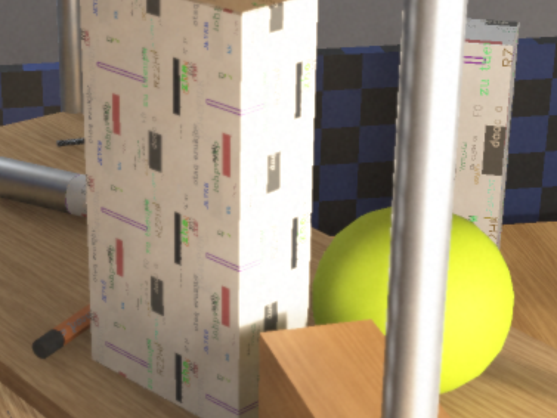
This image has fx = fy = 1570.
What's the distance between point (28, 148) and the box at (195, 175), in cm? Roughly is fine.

33 centimeters.

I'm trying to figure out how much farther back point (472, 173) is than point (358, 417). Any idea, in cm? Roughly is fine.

69 centimeters.

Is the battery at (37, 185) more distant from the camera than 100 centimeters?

No.

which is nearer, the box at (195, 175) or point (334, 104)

The box at (195, 175).

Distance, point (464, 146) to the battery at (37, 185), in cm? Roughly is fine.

48 centimeters.

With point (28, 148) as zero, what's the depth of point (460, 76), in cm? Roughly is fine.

-48 centimeters.

